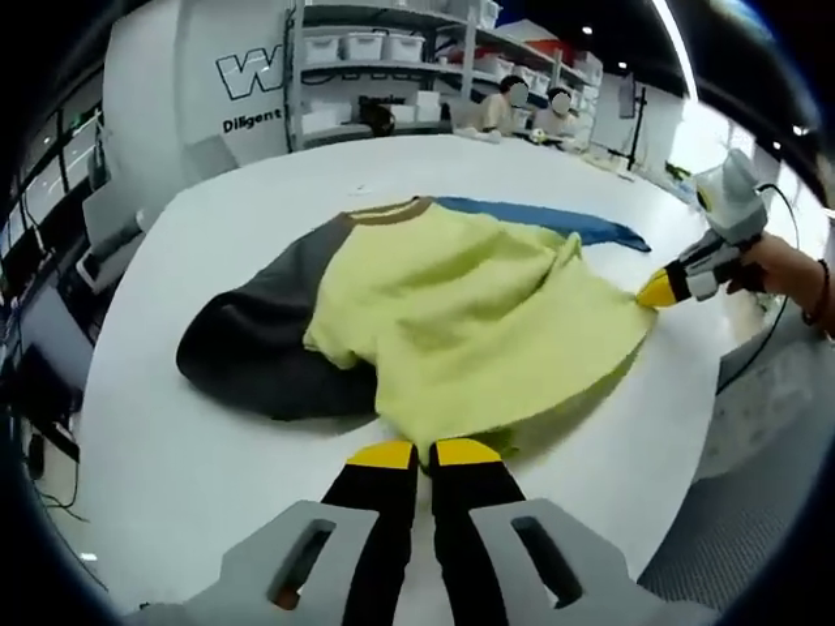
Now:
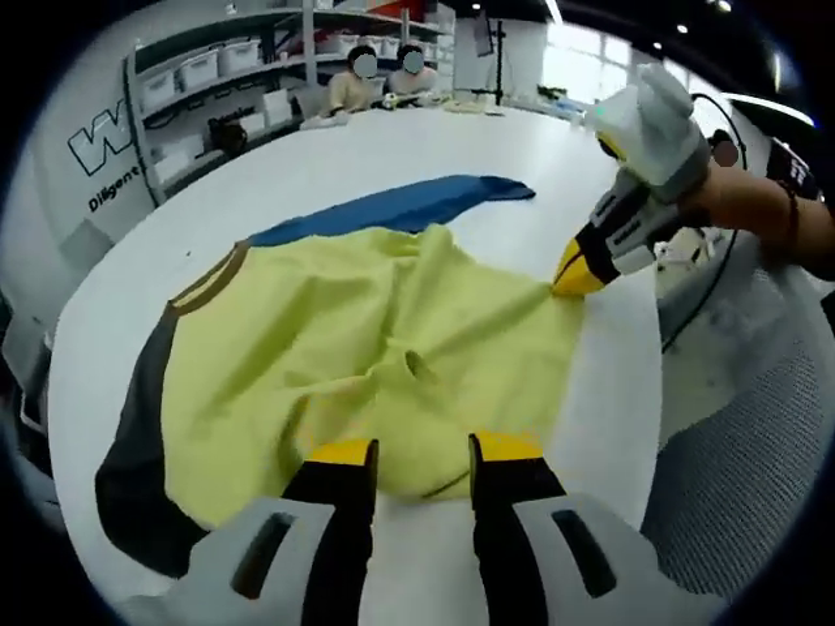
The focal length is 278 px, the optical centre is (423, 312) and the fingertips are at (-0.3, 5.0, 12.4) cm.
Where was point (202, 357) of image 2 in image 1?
[371, 260]
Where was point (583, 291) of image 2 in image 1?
[659, 305]
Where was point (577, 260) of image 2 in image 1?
[661, 277]
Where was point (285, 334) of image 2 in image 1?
[453, 269]
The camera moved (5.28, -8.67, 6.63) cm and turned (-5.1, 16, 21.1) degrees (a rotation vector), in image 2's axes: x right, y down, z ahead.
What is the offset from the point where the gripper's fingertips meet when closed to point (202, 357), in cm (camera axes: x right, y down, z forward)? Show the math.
Same point in image 1: (371, 260)
Lens distortion: too large to triangulate
Depth by eye ≈ 18.1 cm
Right of the camera ≈ -19.1 cm
Down from the camera ≈ 3.9 cm
From the fingertips = (right, down, depth) − fingertips = (-19.1, 3.9, 18.1) − (-0.3, 5.0, 12.4) = (-18.8, -1.1, 5.7) cm
If I closed now, would that point be between the fingertips? no
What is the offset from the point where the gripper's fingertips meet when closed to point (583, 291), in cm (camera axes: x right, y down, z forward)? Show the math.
Same point in image 1: (659, 305)
Lens distortion: too large to triangulate
Depth by eye ≈ 20.4 cm
Right of the camera ≈ 13.4 cm
Down from the camera ≈ -1.8 cm
From the fingertips = (right, down, depth) − fingertips = (13.4, -1.8, 20.4) − (-0.3, 5.0, 12.4) = (13.7, -6.8, 8.0) cm
If I closed now, would that point be between the fingertips? no
